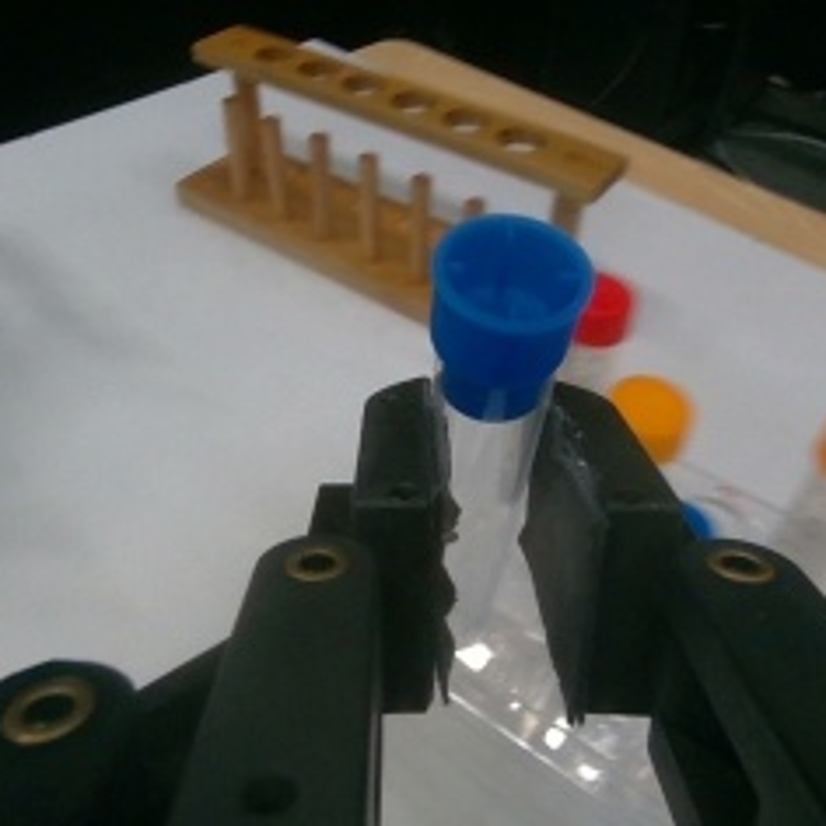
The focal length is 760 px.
More than 3 cm wide: is that true of the blue cap at <516, 274>? True or false?
false
